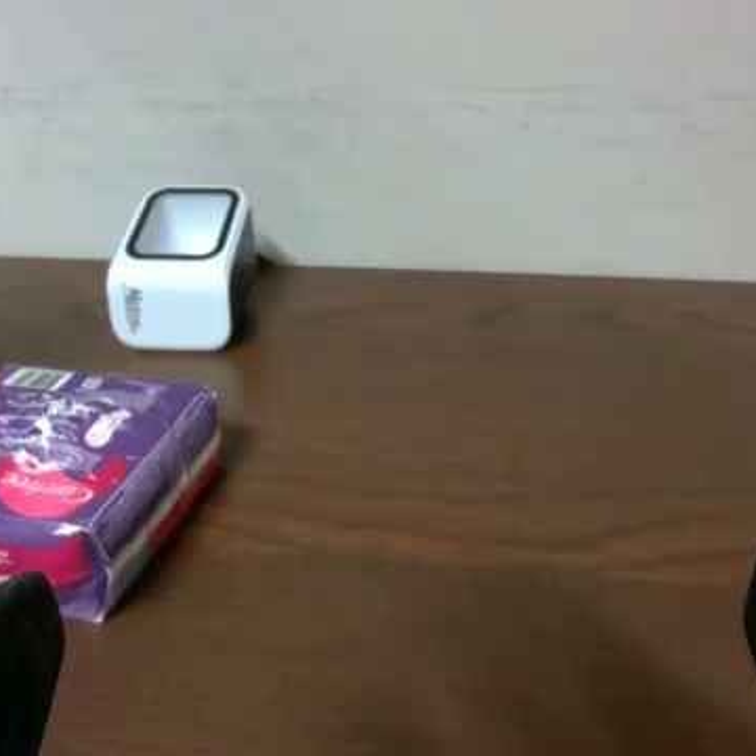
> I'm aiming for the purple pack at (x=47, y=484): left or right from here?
Left
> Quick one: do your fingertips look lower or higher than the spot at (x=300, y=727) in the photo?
Higher
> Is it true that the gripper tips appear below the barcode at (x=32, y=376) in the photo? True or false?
True
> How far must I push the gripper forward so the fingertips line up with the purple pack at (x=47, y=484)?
16.4 cm
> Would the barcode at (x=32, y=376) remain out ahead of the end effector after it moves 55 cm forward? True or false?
False
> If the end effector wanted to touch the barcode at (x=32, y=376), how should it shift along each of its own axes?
Left: 18.6 cm, then down: 7.6 cm, then forward: 24.6 cm
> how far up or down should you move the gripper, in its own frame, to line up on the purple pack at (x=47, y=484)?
Down: 8.6 cm
